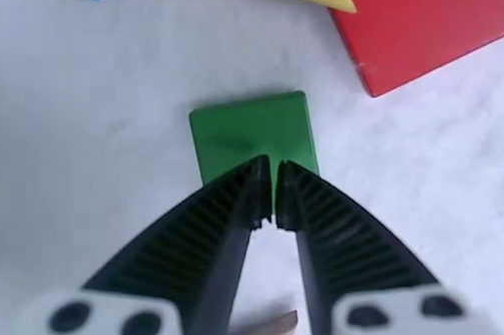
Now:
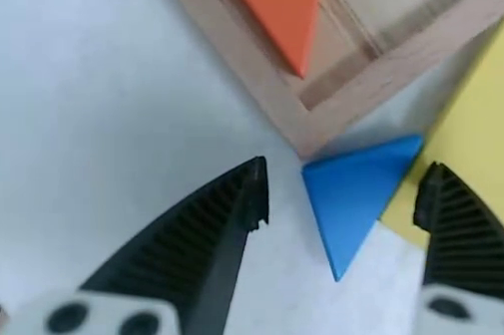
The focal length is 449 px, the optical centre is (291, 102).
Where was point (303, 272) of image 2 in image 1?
[79, 13]
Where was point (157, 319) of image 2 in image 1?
on the gripper
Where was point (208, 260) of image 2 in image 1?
on the gripper
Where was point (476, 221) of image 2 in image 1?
on the gripper
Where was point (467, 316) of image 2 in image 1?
on the gripper
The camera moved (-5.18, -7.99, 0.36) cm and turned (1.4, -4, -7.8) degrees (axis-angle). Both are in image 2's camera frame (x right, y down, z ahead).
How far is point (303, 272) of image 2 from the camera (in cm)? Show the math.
Same point in image 1: (79, 13)
Lens distortion: small
With the camera's turn undone = (79, 13) rotated by (-1.4, 4, 7.8) degrees = (130, 2)
Parallax in y = 2 − 272 = -270 px
Pixels from centre = 2 − 102 = -100 px
Depth = (focal length × move down − pixels from centre × move ahead) ÷ parallax = (449 × (-7.99) − (-100) × 0.36) ÷ (-270) = (-3587.51 − (-36)) ÷ (-270) = -3551.51 ÷ (-270) = 13.2 cm
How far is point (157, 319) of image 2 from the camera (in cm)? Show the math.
Same point in image 1: it moves with the camera, so can't triangulate
Depth by eye ≈ 7.3 cm
